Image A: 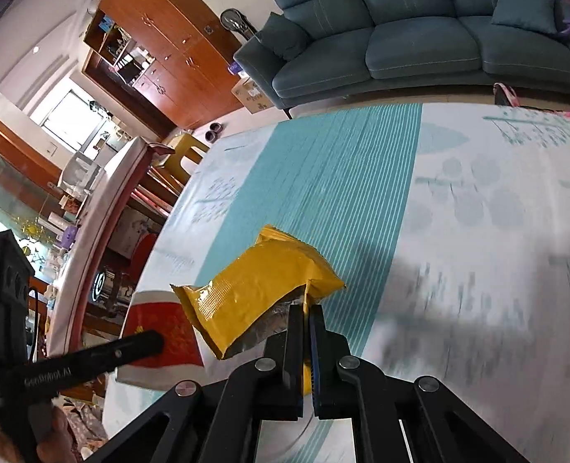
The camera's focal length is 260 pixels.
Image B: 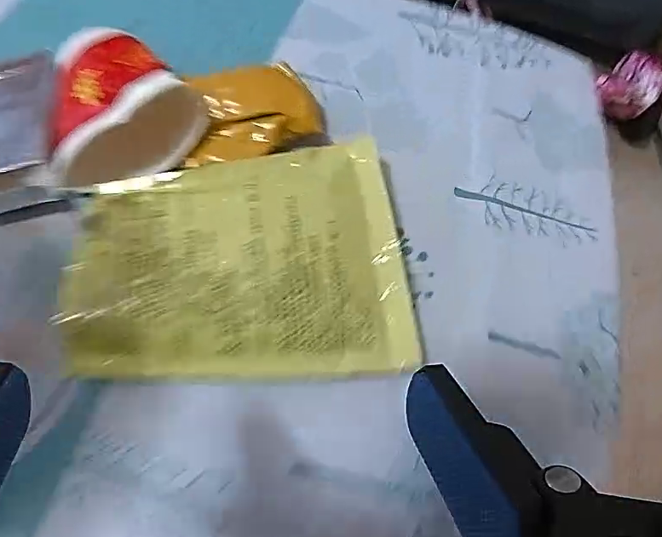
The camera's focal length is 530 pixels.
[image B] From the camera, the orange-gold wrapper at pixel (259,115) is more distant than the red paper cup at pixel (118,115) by 0.05 m.
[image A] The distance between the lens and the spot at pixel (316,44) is 1.42 m.
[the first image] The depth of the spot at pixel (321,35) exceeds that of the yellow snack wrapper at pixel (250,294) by 1.30 m.
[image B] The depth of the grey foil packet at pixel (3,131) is 0.26 m.
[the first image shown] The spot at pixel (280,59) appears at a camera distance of 1.45 m.
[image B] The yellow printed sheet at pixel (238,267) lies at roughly 0.25 m from the camera.
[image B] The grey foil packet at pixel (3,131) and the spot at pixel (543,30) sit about 1.57 m from each other.
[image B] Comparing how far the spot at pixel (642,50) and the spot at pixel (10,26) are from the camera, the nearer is the spot at pixel (10,26).
